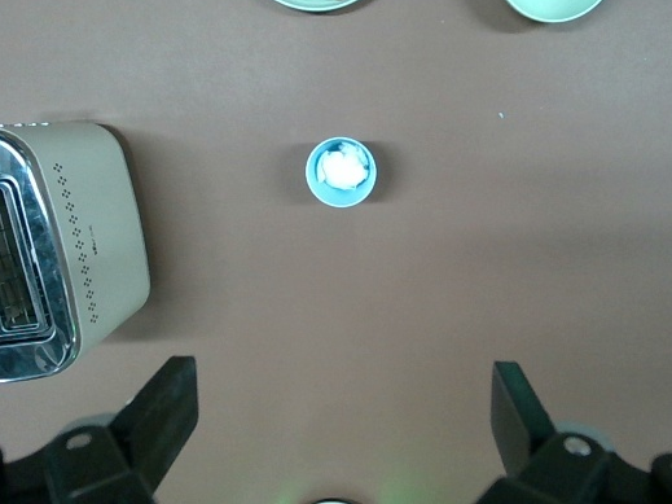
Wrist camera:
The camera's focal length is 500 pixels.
(1) Which side edge of the image is the toaster not close to, left or right?
Solution: right
(2) Suppose the toaster and the sky-blue cup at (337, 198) switched positions. On which side of the toaster would the sky-blue cup then be, right or left?
Solution: left
